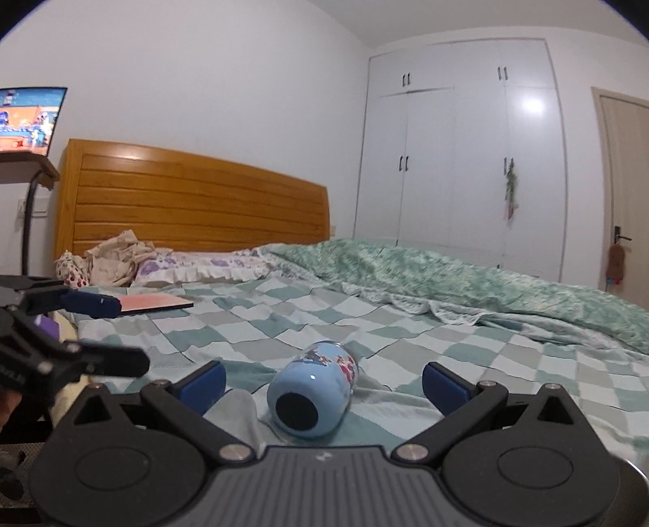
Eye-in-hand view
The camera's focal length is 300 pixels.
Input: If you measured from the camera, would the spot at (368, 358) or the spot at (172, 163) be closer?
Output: The spot at (368, 358).
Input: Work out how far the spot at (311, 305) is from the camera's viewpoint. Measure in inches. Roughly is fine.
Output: 35 in.
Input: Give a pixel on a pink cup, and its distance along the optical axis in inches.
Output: I can't spot any pink cup.
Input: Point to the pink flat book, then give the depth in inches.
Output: (156, 301), 29 in
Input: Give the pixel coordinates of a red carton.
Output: I can't find the red carton in this picture.
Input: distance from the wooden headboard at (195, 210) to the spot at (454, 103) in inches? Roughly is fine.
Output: 82 in.
